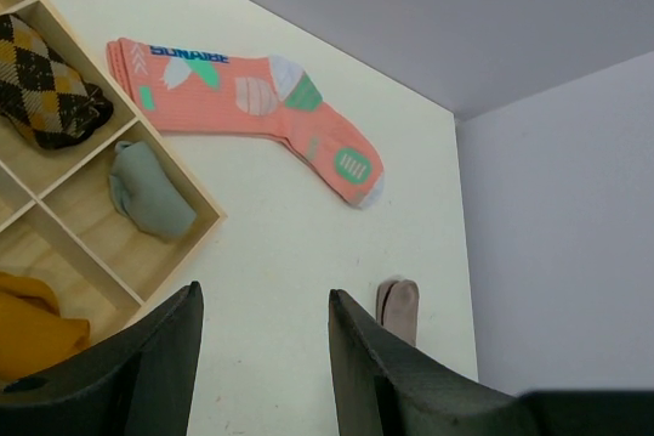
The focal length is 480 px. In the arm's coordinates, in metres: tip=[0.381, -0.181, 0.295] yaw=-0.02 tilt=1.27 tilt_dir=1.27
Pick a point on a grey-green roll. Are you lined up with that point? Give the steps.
Grey-green roll: at (143, 192)
Where the gripper would land, going straight down: (43, 334)
Gap right in the picture ≈ 0.063 m
Gap up in the picture ≈ 0.120 m
Picture right, in the arm's axes = (cos(yaw), sin(yaw)) = (cos(-0.02), sin(-0.02)) = (1.000, -0.020)
Picture up, in the arm's axes = (-sin(yaw), cos(yaw)) = (0.020, 1.000)
Move = gap right * picture right + gap up * picture up = 0.063 * (1.000, -0.020) + 0.120 * (0.020, 1.000) = (0.065, 0.119) m
Target = tip + move = (0.381, -0.181) + (0.065, 0.119) = (0.446, -0.062) m
Length of the move = sqrt(0.065^2 + 0.119^2) = 0.136 m
Lined up (within 0.02 m)? 0.136 >= 0.02, so no
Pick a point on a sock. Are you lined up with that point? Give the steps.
Sock: at (186, 91)
Where the gripper would land, going straight down: (43, 334)
Gap right in the picture ≈ 0.102 m
Gap up in the picture ≈ 0.241 m
Picture right, in the arm's axes = (cos(yaw), sin(yaw)) = (cos(-0.02), sin(-0.02)) = (1.000, -0.020)
Picture up, in the arm's axes = (-sin(yaw), cos(yaw)) = (0.020, 1.000)
Move = gap right * picture right + gap up * picture up = 0.102 * (1.000, -0.020) + 0.241 * (0.020, 1.000) = (0.107, 0.239) m
Target = tip + move = (0.381, -0.181) + (0.107, 0.239) = (0.488, 0.058) m
Length of the move = sqrt(0.107^2 + 0.239^2) = 0.262 m
Lined up (within 0.02 m)? 0.262 >= 0.02, so no
